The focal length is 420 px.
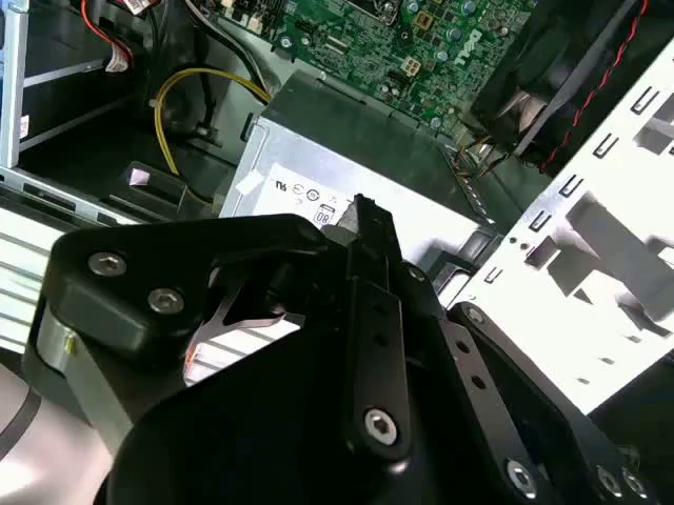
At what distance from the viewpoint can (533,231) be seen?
8.31 inches

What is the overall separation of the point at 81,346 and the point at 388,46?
0.302 meters

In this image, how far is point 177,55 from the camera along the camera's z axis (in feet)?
1.076

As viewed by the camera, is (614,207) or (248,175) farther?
(614,207)

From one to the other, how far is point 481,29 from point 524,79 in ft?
0.315

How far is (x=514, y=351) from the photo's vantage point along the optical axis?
0.112m

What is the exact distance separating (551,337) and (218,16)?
18.09 inches

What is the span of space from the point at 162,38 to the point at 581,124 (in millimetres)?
300

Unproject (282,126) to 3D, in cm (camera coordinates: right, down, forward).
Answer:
(-2.6, -6.0, 20.3)

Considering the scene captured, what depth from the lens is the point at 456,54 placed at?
1.019 ft

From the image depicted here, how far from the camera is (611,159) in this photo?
18.9 centimetres

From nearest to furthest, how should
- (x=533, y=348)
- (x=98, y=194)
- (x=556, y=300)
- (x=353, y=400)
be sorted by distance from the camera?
(x=353, y=400)
(x=98, y=194)
(x=556, y=300)
(x=533, y=348)

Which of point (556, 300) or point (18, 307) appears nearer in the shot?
point (18, 307)

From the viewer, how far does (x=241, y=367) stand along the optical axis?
0.241 feet

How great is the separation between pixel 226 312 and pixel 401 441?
0.187ft

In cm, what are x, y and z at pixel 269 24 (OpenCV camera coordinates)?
(-4.9, -16.4, 30.3)

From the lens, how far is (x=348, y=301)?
95mm

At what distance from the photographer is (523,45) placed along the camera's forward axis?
24.8cm

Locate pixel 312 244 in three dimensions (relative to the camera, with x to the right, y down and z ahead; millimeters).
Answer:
(-7, -1, 120)

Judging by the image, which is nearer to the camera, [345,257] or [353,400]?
[353,400]

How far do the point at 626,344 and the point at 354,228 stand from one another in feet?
1.570

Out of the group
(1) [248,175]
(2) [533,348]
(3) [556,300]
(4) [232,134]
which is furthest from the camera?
(2) [533,348]

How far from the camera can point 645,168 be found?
0.356 metres
